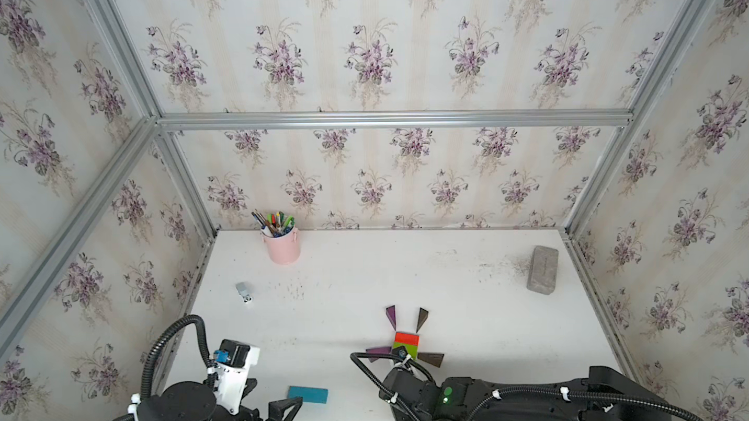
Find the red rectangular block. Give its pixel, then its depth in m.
(401, 338), 0.961 m
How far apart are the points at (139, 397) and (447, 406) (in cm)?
41.4
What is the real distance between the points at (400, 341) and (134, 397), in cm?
64.4
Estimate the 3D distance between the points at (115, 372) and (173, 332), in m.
0.585
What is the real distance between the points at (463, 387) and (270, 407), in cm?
29.1
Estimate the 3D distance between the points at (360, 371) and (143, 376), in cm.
32.7
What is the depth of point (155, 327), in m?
0.965
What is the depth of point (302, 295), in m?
1.065
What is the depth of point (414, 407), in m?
0.631
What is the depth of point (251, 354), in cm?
51.7
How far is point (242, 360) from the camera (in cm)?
51.5
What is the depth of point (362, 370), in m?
0.637
